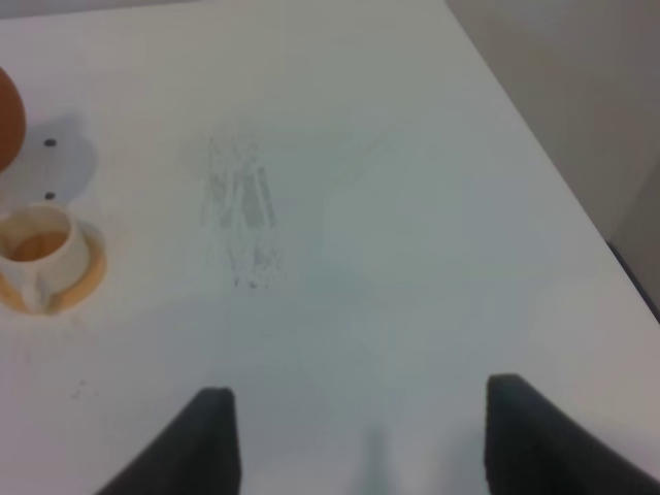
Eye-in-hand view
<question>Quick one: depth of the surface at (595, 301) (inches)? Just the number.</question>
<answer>17</answer>
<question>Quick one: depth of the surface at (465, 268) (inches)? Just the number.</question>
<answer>17</answer>
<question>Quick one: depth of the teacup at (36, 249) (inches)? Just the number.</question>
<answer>16</answer>
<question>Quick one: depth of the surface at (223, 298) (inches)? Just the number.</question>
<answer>16</answer>
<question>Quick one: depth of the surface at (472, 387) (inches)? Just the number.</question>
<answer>15</answer>
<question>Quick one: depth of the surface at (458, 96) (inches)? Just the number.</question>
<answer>22</answer>
